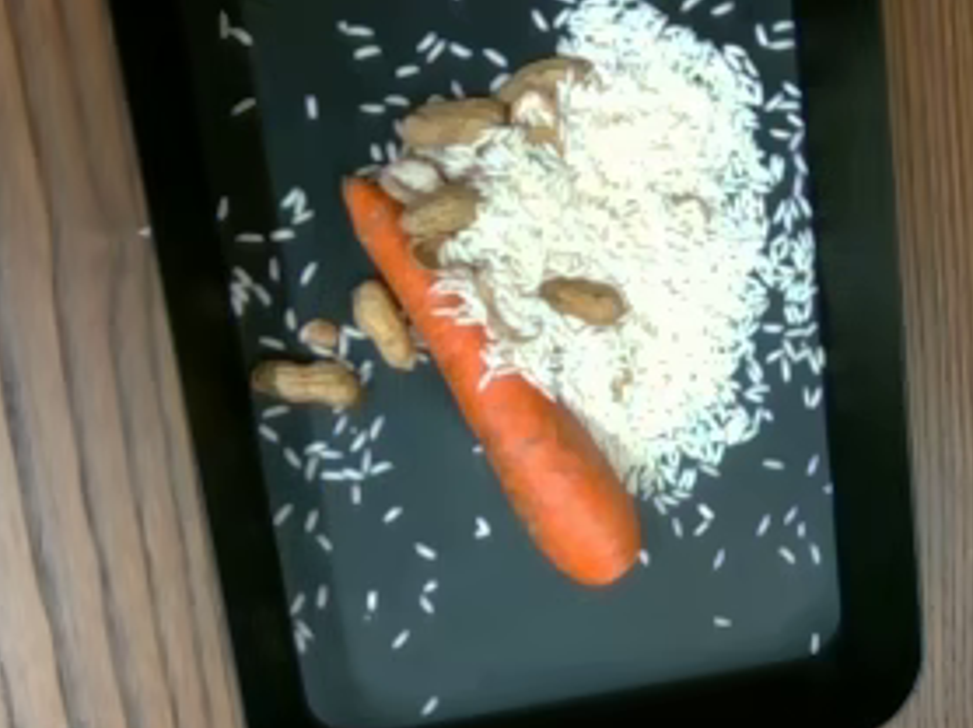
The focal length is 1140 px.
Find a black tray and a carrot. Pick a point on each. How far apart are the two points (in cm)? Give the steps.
Black tray: pixel (537, 691), depth ≈ 34.7 cm
Carrot: pixel (561, 484), depth ≈ 31.1 cm
Difference across the image ≈ 6.5 cm
Depth difference = 34.7 - 31.1 = 3.6 cm
Total distance = √(difference across the image² + depth difference²) = √(6.5² + 3.6²) = 7.4 cm
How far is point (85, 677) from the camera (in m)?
0.33
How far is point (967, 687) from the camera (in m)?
0.37
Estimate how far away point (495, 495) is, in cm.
33.3
